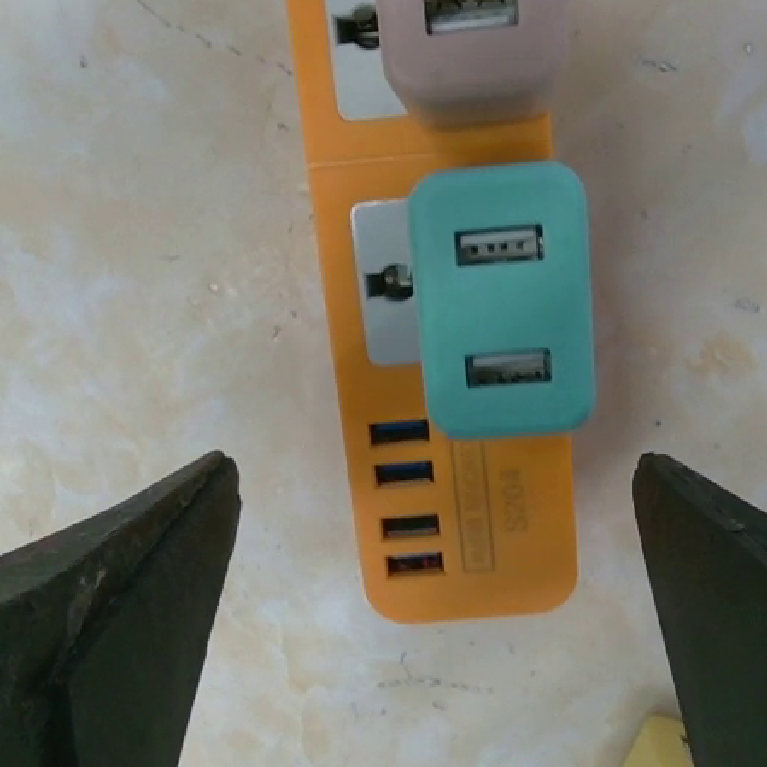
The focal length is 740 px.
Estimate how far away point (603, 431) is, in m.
0.189
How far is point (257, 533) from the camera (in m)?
0.197
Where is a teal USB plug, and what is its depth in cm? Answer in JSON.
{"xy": [499, 216], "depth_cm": 10.3}
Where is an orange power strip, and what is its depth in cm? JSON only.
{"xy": [499, 573], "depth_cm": 16.5}
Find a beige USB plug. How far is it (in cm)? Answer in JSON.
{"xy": [474, 23], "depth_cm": 9.8}
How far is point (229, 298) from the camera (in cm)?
18.3
